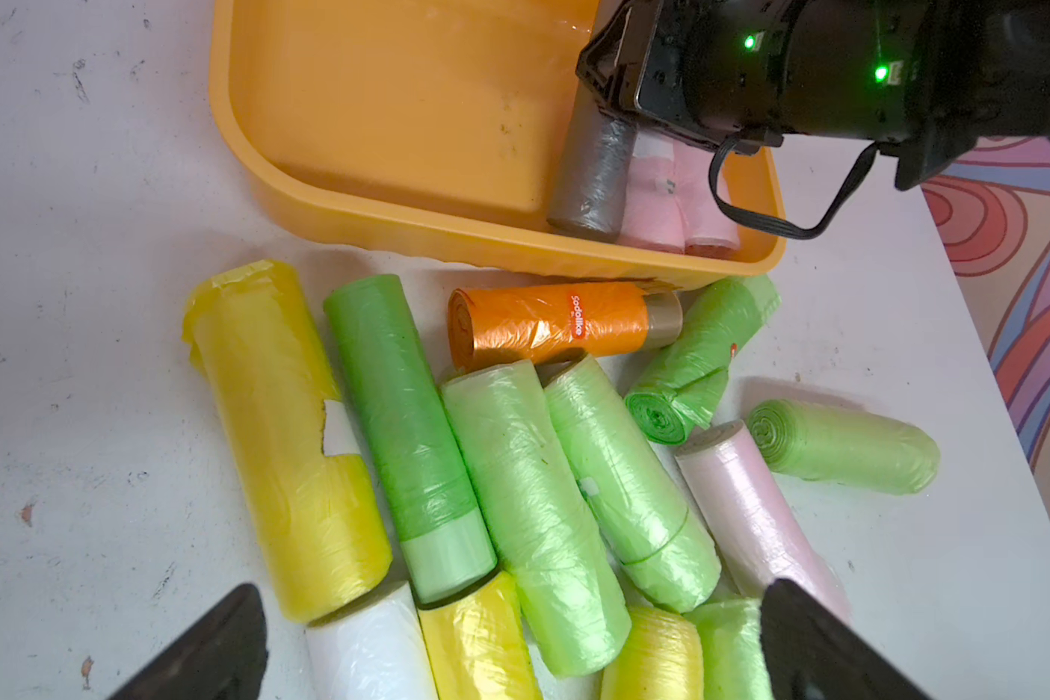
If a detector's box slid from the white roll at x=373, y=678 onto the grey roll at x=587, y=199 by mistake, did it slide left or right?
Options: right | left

right

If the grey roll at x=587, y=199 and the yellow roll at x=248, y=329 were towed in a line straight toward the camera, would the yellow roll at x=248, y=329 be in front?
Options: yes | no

yes

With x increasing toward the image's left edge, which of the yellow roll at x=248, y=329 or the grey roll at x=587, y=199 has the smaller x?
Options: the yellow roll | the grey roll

the grey roll

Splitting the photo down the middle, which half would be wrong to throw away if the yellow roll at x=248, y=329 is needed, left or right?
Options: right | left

left

